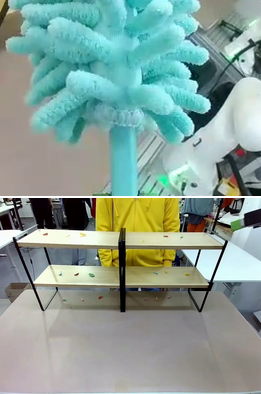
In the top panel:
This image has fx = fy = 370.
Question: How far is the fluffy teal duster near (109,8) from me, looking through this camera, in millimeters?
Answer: Roughly 116 millimeters.

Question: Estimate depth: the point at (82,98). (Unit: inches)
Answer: About 4.7 inches from the camera.

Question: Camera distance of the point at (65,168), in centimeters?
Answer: That's 78.2 centimeters.

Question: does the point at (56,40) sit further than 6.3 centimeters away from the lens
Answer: yes

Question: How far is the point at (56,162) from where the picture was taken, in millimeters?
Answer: Estimated at 775 millimeters.

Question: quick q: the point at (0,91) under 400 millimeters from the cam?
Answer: no

